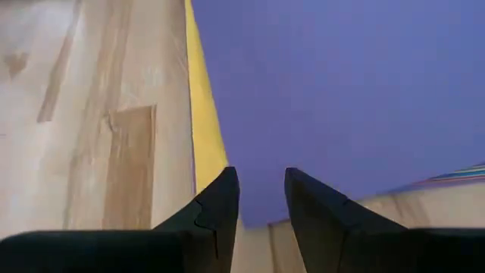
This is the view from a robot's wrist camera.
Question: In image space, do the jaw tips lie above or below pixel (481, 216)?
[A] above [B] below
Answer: A

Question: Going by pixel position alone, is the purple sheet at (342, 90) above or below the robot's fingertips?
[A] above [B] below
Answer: A

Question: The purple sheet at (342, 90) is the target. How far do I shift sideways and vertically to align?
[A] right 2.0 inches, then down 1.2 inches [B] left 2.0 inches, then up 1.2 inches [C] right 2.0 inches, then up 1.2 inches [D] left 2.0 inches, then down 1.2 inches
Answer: C

